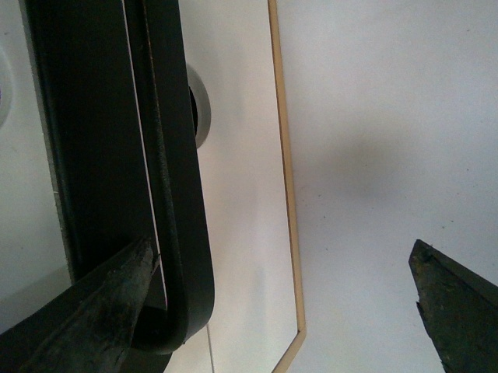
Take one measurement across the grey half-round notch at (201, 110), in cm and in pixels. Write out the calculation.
True size ≈ 3.0 cm
Endpoints: (196, 71), (205, 140)
Size in pixels = √((205 − 196)² + (140 − 71)²) = 70 px
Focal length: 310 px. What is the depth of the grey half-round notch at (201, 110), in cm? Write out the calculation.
Distance = focal length × true size / size in pixels = 310 × 3.0 / 70 = 13.3 cm
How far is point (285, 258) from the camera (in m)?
0.22
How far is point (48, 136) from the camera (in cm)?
8.0
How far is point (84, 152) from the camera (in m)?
0.08
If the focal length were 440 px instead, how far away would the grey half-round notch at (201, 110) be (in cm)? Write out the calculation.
Distance = focal length × true size / size in pixels = 440 × 3.0 / 70 = 18.9 cm
